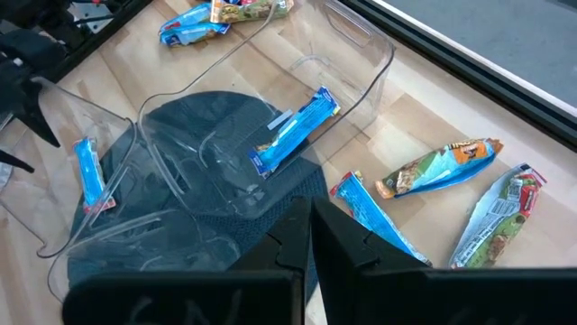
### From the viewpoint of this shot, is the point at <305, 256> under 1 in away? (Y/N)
N

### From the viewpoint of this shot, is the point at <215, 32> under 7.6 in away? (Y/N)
N

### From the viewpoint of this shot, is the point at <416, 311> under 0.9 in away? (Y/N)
N

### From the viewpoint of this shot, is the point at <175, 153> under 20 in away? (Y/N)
Y

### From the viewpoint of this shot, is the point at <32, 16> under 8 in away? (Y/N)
N

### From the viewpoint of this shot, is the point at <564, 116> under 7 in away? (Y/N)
N

